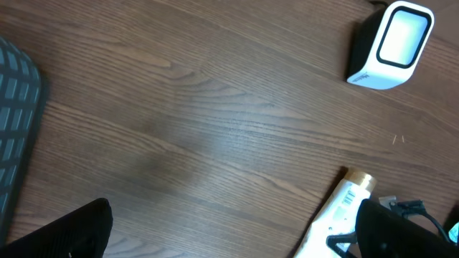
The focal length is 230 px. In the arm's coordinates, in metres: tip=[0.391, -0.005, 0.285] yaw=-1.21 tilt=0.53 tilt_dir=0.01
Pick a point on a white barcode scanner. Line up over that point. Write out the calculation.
White barcode scanner: at (394, 32)
Spot straight below the gripper: (194, 156)
Offset right in the image ≈ 0.302 m
Offset up in the image ≈ 0.196 m
Image right, in the arm's axes = (cos(yaw), sin(yaw)) = (cos(-1.21), sin(-1.21)) = (0.353, -0.936)
Image up, in the arm's axes = (-sin(yaw), cos(yaw)) = (0.936, 0.353)
Move = offset right × image right + offset up × image up = 0.302 × (0.353, -0.936) + 0.196 × (0.936, 0.353) = (0.290, -0.213) m
Target = tip + move = (0.391, -0.005) + (0.290, -0.213) = (0.681, -0.218) m
Length of the move = √(0.290² + (-0.213)²) = 0.360 m
Lined up before the move (within 0.02 m)? 0.360 ≥ 0.02, so no
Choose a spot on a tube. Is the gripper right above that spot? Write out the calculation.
Tube: at (333, 222)
Spot straight below the gripper: (194, 156)
Offset right in the image ≈ 0.233 m
Offset up in the image ≈ -0.111 m
Image right, in the arm's axes = (cos(yaw), sin(yaw)) = (cos(-1.21), sin(-1.21)) = (0.353, -0.936)
Image up, in the arm's axes = (-sin(yaw), cos(yaw)) = (0.936, 0.353)
Move = offset right × image right + offset up × image up = 0.233 × (0.353, -0.936) + (-0.111) × (0.936, 0.353) = (-0.022, -0.257) m
Target = tip + move = (0.391, -0.005) + (-0.022, -0.257) = (0.369, -0.262) m
Length of the move = √((-0.022)² + (-0.257)²) = 0.258 m
Lined up (within 0.02 m)? 0.258 ≥ 0.02, so no
